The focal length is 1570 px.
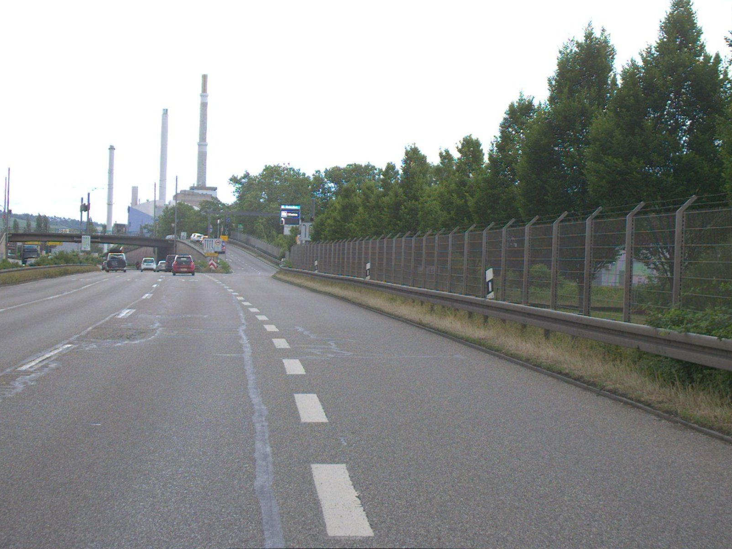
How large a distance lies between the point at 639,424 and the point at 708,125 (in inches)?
655

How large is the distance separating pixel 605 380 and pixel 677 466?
6861 millimetres

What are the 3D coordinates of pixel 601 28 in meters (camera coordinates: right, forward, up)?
(5.82, 38.77, 6.04)

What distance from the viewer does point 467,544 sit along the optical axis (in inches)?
327

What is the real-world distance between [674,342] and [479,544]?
31.9 ft

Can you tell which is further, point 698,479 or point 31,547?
point 698,479

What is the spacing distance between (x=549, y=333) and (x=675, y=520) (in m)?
17.0

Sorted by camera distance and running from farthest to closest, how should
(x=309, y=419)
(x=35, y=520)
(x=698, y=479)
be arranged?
(x=309, y=419), (x=698, y=479), (x=35, y=520)

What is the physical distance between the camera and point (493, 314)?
98.3 feet

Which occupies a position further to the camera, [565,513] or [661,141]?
[661,141]

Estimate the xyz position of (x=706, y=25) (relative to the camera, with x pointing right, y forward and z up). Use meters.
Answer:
(6.62, 30.58, 4.80)

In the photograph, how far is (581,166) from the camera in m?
37.4

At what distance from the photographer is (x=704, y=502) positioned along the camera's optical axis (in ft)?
32.6

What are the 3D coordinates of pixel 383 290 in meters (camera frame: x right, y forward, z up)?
(0.60, 53.46, -0.55)

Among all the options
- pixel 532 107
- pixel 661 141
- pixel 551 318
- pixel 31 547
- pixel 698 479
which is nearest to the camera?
pixel 31 547

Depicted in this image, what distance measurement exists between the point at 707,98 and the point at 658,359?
40.6 ft

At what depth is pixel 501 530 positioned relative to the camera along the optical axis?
28.8 ft

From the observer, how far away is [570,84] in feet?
127

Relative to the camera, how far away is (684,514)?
31.1ft

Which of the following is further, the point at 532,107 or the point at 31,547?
the point at 532,107

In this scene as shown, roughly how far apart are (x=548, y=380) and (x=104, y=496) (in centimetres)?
1097

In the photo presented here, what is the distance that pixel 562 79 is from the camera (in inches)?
1526

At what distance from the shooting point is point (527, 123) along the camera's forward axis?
46.7 metres
